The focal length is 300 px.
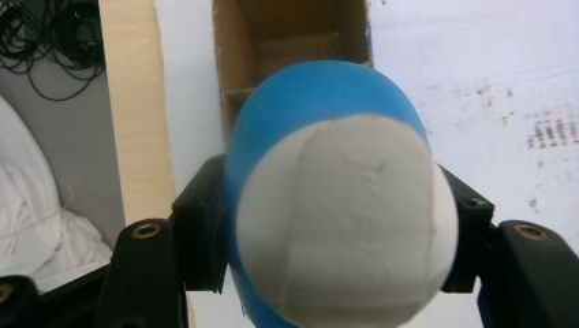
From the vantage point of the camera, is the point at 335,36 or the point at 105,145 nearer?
the point at 335,36

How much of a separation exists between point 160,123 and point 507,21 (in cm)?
42.7

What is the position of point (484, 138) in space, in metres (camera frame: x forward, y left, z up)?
(0.331, -0.218, 0.029)

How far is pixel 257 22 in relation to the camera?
30.5 centimetres

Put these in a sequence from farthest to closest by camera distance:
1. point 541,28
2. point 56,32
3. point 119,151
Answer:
point 56,32 → point 119,151 → point 541,28

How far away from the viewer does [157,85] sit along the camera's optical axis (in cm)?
38.3

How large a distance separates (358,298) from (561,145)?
1.278 feet

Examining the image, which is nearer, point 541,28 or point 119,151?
point 541,28

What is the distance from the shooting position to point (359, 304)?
0.202 feet

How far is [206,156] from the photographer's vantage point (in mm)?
369

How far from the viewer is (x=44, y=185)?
110.5 cm

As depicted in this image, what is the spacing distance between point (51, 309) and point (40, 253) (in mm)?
1350

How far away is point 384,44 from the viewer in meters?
0.341

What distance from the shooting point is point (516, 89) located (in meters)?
0.327

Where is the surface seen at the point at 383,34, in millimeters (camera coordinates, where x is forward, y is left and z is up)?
(341, -107, 150)

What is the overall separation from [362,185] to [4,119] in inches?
59.36

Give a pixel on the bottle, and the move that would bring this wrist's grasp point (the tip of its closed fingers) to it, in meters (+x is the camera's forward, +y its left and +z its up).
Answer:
(337, 226), offset (-0.052, 0.000, -0.005)

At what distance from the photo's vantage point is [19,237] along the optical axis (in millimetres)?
1052
